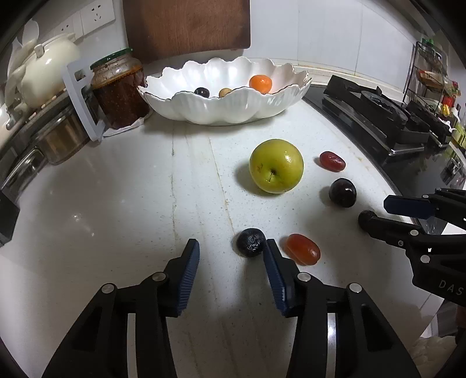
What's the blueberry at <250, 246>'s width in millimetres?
22 mm.
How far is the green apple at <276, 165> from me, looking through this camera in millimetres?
136 mm.
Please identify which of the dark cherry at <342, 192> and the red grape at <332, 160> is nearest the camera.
The dark cherry.
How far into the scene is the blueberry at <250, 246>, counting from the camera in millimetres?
124 mm.
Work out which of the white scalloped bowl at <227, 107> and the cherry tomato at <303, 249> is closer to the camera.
The cherry tomato.
